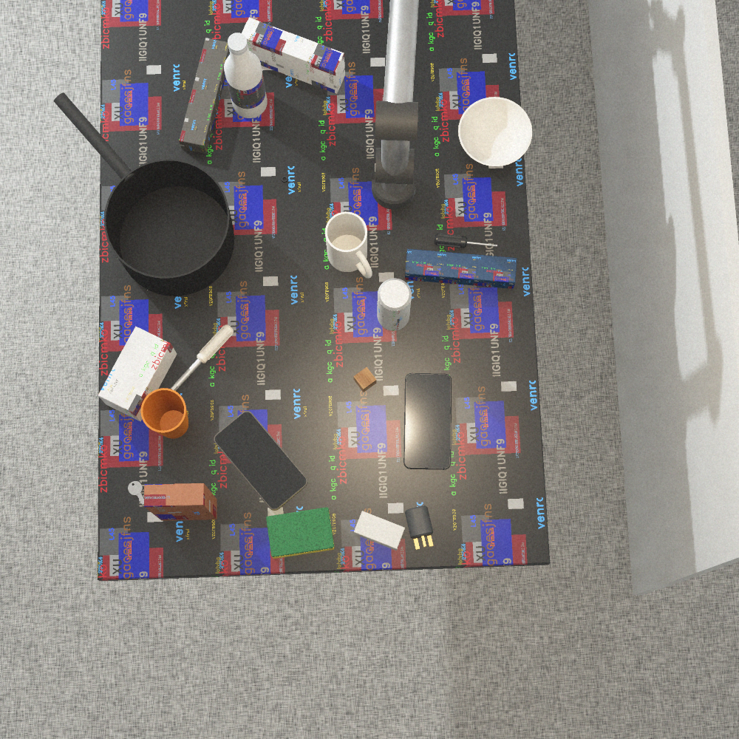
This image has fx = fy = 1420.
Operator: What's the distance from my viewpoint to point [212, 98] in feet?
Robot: 7.8 feet
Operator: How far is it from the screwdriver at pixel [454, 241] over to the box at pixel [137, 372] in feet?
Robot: 1.8 feet
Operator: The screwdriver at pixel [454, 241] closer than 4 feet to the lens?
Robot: no
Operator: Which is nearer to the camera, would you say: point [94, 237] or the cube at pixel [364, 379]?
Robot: the cube at pixel [364, 379]
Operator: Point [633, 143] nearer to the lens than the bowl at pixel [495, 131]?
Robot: no
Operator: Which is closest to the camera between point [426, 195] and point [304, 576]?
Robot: point [426, 195]
